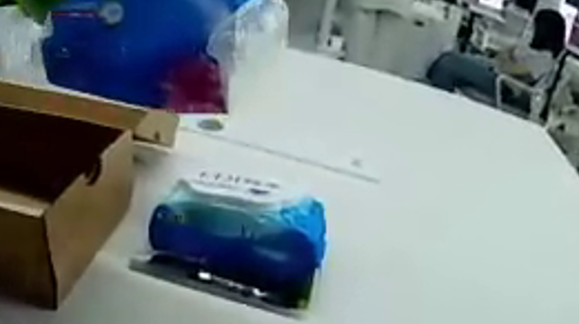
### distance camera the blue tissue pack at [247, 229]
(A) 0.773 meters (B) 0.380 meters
B

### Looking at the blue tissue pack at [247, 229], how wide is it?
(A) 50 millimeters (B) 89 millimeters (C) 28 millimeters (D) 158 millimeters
B

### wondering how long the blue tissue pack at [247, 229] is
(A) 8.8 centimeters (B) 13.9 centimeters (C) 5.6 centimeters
B

